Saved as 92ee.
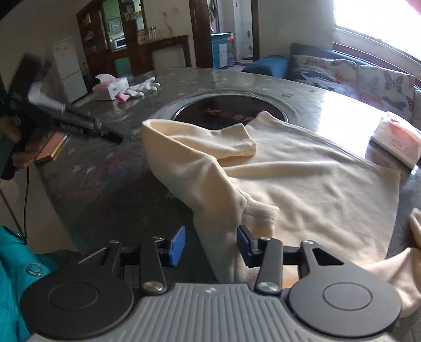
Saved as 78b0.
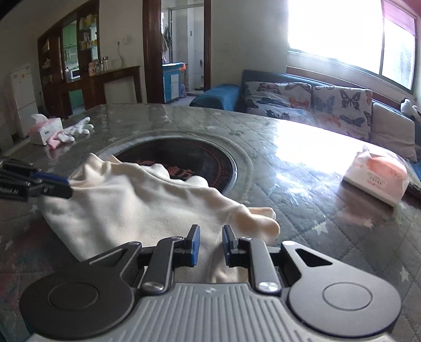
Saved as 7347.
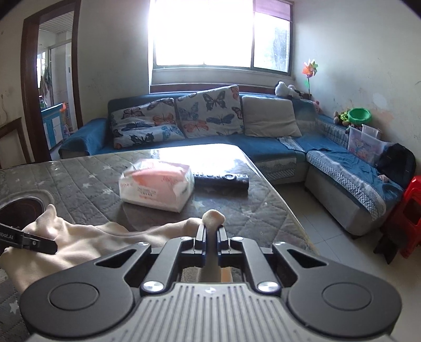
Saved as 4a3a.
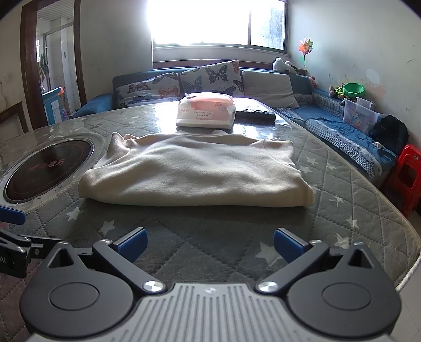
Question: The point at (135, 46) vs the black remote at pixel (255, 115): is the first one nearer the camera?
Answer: No

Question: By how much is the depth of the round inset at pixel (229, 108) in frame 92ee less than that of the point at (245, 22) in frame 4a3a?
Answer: 1.764 meters

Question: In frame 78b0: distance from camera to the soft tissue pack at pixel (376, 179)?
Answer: About 0.233 meters

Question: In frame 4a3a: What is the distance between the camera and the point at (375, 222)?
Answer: About 0.185 meters

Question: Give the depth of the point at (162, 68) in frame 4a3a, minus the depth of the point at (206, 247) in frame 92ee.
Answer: 1.736 meters

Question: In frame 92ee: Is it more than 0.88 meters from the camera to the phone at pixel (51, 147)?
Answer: No

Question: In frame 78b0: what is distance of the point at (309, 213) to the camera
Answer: About 0.225 meters

